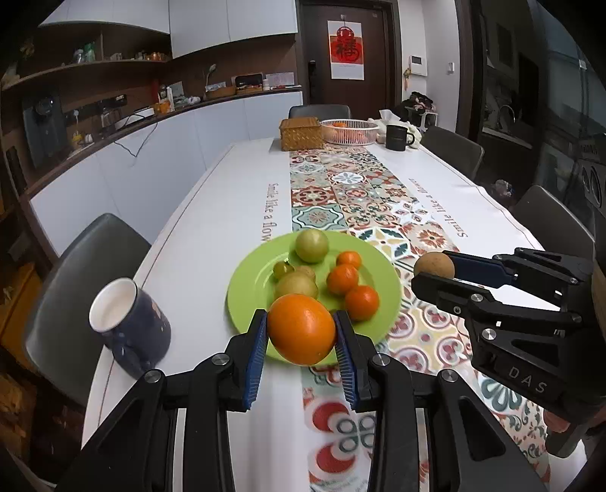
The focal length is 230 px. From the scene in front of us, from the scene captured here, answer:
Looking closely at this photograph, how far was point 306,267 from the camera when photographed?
301mm

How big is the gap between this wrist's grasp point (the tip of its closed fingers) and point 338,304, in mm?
161

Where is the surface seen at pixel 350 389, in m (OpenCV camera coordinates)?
(0.018, 0.048, 0.073)

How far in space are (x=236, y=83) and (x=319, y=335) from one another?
7.195ft

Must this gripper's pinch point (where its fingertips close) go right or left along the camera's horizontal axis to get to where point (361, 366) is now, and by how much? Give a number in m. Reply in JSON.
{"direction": "right", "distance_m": 0.022}

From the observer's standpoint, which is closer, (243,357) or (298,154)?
(243,357)

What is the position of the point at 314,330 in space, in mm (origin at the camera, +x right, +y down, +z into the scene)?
(6, 32, 98)

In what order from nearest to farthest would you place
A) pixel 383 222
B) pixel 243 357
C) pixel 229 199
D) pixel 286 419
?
pixel 243 357 < pixel 286 419 < pixel 383 222 < pixel 229 199

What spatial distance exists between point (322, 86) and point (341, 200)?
202.7 cm

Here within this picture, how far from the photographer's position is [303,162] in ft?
2.280

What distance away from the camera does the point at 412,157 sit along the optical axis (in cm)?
73.3

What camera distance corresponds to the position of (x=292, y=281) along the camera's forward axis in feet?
0.836

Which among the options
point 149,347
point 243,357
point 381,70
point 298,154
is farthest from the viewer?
point 381,70

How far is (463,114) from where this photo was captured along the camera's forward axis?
4.074 feet

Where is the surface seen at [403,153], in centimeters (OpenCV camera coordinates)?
(39.5, -40.0, 77.1)

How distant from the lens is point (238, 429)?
177mm

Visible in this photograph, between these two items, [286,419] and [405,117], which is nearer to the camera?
[286,419]

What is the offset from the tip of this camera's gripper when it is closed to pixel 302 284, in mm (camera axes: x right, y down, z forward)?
(2, -5, 122)

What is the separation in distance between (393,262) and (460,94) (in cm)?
190.2

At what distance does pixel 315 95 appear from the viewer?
187.3 centimetres

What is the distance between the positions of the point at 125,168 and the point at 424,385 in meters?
1.239

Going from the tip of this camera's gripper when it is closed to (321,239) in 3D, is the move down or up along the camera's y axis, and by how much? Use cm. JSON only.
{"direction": "up", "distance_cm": 5.9}

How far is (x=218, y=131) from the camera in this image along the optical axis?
164.9cm

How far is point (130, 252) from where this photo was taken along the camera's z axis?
15.60 inches

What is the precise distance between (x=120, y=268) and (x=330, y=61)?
237.0 cm

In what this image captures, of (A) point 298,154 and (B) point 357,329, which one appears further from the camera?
(A) point 298,154

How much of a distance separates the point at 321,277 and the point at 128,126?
1290 mm
